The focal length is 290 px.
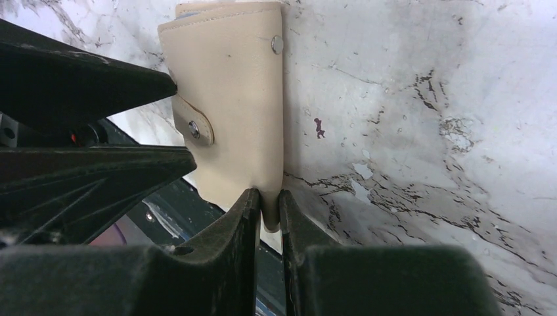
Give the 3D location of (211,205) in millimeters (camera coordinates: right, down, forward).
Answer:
(-53, 35, 218)

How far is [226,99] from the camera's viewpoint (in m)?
0.131

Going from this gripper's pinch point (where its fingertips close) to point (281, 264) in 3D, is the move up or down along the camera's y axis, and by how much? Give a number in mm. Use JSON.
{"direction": "down", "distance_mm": 49}

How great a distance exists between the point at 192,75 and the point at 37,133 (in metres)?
0.102

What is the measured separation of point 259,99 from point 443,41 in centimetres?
6.9

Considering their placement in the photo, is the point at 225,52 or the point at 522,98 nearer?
the point at 522,98

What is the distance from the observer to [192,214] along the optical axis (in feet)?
0.791

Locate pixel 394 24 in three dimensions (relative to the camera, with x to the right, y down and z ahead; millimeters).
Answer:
(38, -45, 93)

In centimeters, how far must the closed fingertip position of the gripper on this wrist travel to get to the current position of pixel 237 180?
1.9

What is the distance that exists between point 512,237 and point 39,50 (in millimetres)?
192

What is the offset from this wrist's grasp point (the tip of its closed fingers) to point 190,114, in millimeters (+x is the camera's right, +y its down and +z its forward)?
(-42, -43, 1)

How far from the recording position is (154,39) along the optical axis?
0.603 ft

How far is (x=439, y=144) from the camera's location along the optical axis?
0.322 feet

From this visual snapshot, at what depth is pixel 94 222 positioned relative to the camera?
0.127 metres

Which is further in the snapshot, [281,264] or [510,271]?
[281,264]

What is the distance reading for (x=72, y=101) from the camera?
14.0cm

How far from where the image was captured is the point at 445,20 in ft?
0.277

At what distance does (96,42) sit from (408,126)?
0.259 metres

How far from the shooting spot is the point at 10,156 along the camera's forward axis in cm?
9.1

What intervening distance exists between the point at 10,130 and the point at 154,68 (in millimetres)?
87

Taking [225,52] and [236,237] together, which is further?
[225,52]

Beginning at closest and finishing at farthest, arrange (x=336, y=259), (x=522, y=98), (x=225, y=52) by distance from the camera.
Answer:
1. (x=336, y=259)
2. (x=522, y=98)
3. (x=225, y=52)

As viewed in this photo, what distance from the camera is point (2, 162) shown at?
0.290 ft

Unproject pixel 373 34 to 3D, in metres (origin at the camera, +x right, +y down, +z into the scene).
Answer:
(0.032, -0.044, 0.099)

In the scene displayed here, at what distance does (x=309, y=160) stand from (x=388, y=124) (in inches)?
1.69

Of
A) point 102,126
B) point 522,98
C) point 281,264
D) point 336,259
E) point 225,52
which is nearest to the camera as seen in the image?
point 336,259

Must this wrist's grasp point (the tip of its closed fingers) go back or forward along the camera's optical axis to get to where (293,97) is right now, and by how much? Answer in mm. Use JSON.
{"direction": "back", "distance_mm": 19}
